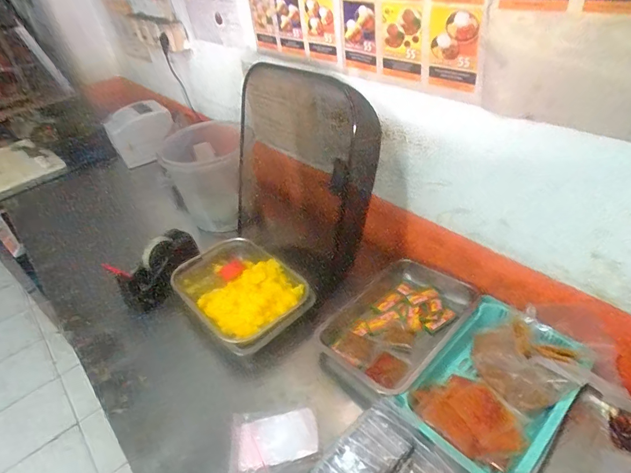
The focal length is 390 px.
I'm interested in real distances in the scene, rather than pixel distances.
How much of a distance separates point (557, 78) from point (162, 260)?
0.81m

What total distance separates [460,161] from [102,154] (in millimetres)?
1234

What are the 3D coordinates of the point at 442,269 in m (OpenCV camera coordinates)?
(0.264, 0.068, 0.812)

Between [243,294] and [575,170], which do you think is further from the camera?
[243,294]

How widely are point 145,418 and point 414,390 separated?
18.57 inches

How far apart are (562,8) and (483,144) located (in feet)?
0.67

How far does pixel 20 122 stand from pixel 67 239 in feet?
1.82

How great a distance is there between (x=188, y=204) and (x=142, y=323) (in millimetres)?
387

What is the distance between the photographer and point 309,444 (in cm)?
61.0

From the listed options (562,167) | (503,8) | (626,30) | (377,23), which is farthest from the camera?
(377,23)

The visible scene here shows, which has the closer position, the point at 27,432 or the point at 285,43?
the point at 285,43

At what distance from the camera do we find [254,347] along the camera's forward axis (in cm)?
73.6

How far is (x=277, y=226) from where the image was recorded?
3.537 feet

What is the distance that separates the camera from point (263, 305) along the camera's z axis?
2.608 feet

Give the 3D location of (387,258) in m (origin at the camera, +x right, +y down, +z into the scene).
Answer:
(0.161, 0.049, 0.881)

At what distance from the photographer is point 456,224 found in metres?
0.75

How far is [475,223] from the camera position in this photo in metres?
0.71

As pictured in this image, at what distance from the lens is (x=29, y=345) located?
1861 mm

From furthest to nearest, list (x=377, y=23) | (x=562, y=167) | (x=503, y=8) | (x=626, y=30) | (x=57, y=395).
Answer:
(x=57, y=395) → (x=377, y=23) → (x=562, y=167) → (x=503, y=8) → (x=626, y=30)

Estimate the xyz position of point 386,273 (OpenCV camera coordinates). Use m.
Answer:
(0.157, 0.083, 0.876)

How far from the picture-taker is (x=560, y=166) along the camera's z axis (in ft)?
1.82

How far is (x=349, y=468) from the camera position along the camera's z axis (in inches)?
22.58

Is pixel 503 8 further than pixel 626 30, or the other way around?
pixel 503 8
